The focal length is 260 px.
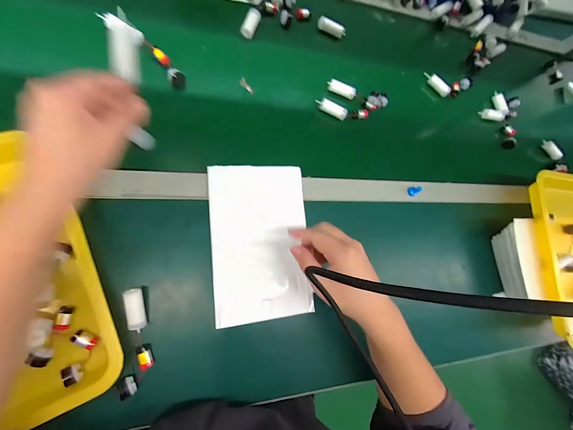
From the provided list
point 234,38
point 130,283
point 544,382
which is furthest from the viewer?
point 544,382

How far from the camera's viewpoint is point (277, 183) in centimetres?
41.8

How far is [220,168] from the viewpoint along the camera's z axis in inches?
15.78

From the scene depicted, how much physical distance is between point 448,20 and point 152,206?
0.781 m

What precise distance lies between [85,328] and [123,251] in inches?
4.13

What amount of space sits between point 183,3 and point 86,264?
0.660 m

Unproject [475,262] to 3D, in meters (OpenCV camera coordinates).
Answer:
(0.382, 0.096, 0.519)

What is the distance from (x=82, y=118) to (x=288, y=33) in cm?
43.5

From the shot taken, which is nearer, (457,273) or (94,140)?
(94,140)

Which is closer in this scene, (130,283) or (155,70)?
(130,283)

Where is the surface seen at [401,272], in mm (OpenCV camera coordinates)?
(229, 115, 511)

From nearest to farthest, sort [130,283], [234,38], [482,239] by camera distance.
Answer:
1. [130,283]
2. [234,38]
3. [482,239]

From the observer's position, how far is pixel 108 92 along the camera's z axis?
0.262 meters

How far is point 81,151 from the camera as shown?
0.766 feet

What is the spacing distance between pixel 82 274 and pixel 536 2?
3.844ft

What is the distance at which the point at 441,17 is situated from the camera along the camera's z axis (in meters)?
0.618

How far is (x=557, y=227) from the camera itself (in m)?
0.515

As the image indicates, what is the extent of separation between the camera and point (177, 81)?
41.7 centimetres

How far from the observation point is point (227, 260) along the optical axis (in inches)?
15.13

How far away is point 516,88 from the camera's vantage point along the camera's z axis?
34.08 inches

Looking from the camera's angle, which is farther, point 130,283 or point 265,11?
point 265,11

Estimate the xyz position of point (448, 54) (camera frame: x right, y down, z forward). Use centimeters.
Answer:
(46.3, -45.9, 73.7)

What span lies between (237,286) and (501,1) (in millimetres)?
905
